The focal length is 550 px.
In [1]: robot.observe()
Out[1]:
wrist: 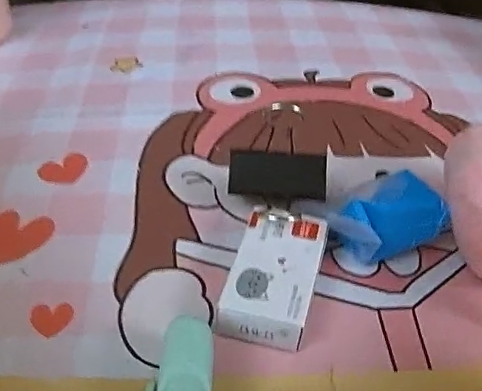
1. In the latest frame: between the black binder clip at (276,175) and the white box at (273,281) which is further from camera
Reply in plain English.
I'd go with the black binder clip.
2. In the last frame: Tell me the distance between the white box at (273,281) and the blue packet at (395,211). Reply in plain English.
Close to 5.6 cm.
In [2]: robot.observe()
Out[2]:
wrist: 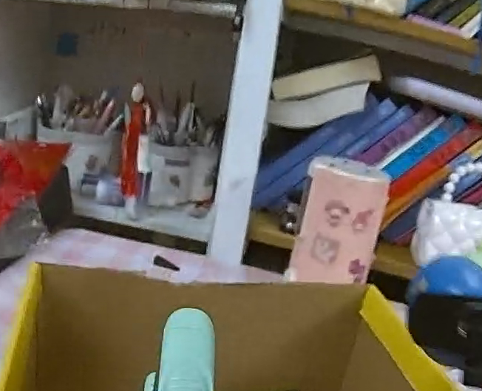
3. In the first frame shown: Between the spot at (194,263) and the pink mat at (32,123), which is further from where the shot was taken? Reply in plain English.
The pink mat at (32,123) is the more distant one.
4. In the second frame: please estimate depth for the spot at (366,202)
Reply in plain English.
Its depth is about 52.2 cm.
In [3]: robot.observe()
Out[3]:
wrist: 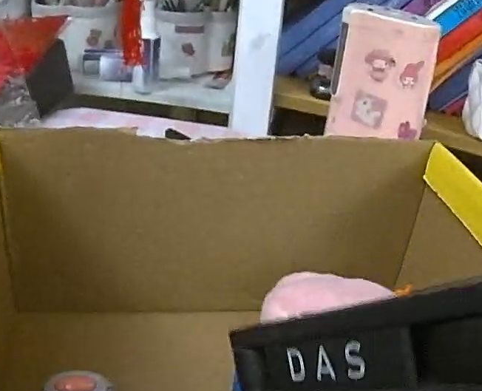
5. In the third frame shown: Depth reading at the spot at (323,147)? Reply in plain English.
It's 27.7 cm away.
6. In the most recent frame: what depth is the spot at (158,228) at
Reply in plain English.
It's roughly 28.1 cm from the lens.
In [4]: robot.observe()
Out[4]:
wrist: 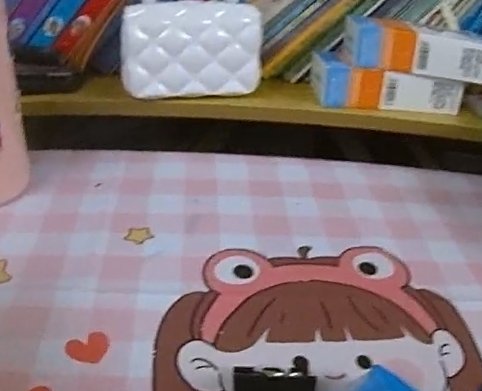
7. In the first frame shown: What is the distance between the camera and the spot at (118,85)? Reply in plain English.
Its depth is about 31.7 cm.
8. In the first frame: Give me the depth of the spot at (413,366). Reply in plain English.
Its depth is about 18.1 cm.
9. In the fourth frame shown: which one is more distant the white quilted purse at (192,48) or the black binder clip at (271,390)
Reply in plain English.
The more distant is the white quilted purse.
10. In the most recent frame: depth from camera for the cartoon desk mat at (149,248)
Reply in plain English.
I'd say 36.6 cm.
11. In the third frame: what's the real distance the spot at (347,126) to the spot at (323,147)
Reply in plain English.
Around 18.4 cm, point to point.
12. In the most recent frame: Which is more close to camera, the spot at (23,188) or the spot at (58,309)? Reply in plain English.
It's the spot at (58,309).
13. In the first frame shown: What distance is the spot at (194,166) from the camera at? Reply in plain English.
Approximately 26.0 cm.
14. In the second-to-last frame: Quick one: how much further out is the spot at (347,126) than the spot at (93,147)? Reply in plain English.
19.7 cm, approximately.
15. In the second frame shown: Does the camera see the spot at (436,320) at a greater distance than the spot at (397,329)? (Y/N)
N.
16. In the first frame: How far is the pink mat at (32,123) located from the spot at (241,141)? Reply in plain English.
About 11.5 cm.
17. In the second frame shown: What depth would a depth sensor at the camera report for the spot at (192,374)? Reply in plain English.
The spot at (192,374) sits about 13.7 cm away.
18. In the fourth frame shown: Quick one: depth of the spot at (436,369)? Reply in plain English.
Its depth is about 29.0 cm.
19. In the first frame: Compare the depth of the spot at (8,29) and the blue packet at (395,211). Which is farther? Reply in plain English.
Probably the spot at (8,29).
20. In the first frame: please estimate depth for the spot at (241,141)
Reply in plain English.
Approximately 27.6 cm.
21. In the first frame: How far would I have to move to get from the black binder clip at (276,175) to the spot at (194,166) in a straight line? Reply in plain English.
I get 5.2 cm.
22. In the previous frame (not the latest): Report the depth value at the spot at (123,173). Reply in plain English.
The camera is 26.3 cm from the spot at (123,173).
